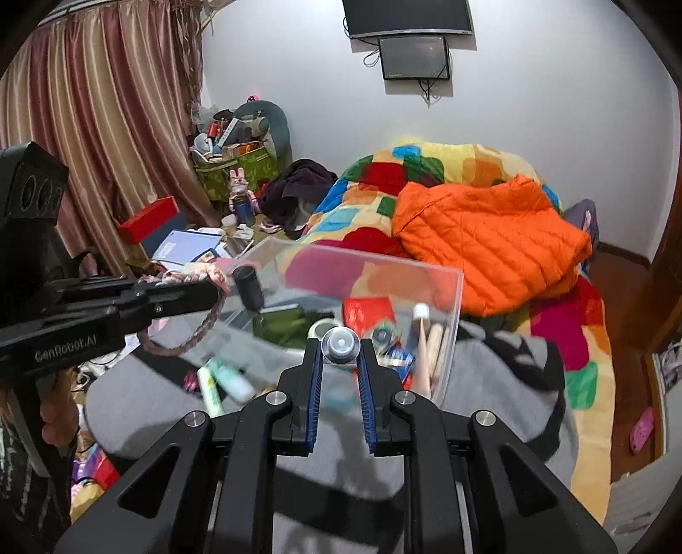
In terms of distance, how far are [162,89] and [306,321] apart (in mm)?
2118

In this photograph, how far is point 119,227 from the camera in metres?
0.874

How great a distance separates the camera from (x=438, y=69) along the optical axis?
3.329 ft

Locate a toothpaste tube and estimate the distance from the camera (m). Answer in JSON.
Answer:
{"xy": [340, 345], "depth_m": 0.115}

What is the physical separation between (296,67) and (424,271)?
1846 millimetres

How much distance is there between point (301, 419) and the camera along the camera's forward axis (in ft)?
0.236

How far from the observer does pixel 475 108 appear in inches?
44.87

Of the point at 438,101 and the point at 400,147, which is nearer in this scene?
the point at 400,147

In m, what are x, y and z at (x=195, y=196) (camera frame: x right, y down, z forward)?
(-1.033, -0.639, 1.677)

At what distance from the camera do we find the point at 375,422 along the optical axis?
71 millimetres

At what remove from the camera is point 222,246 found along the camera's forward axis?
89.0 cm

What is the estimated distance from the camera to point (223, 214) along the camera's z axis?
1.899 metres

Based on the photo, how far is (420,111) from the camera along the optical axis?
4.266 feet

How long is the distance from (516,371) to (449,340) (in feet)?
0.347

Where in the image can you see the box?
(452, 298)

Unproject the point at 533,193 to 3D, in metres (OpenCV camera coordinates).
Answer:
(0.477, -0.214, 0.473)

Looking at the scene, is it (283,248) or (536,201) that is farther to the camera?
(536,201)

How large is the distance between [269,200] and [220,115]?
4.299 feet

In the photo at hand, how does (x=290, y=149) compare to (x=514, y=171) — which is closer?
(x=514, y=171)
